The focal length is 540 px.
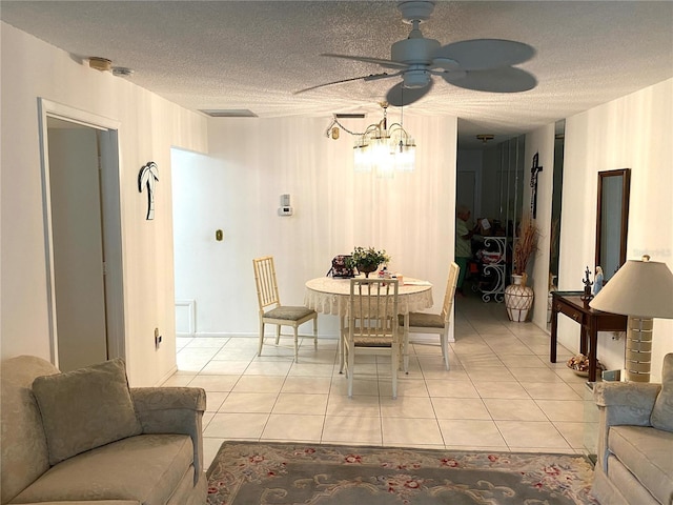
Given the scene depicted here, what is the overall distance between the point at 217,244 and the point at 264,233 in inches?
21.7

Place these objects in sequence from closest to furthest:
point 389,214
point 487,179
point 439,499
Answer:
point 439,499 → point 389,214 → point 487,179

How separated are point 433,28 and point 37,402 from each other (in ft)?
8.16

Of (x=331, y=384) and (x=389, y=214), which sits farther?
(x=389, y=214)

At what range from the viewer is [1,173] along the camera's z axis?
2.48 metres

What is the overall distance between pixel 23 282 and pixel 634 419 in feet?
10.1

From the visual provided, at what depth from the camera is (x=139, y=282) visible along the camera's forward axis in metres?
4.12

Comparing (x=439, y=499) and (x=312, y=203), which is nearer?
(x=439, y=499)

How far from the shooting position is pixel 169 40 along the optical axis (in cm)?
285

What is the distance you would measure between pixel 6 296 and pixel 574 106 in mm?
4610

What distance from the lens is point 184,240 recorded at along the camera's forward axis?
601cm

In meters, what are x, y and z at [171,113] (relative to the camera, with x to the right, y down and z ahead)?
(-1.48, -1.25, 4.84)

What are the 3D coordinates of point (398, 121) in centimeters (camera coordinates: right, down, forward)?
(65, -137, 566)

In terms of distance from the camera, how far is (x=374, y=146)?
452cm

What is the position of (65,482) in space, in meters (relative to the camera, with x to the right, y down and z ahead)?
(-1.06, 0.90, 2.11)

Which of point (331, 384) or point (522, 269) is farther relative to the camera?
point (522, 269)

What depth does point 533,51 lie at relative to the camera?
8.97 feet

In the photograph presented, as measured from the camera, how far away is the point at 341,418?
385 centimetres

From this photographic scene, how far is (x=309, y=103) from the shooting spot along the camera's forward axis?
4.80m

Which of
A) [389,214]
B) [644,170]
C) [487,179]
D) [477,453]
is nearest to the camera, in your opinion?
[477,453]

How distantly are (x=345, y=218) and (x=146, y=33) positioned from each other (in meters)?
3.38

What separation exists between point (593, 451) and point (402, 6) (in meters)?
2.69

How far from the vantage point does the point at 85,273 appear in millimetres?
3795
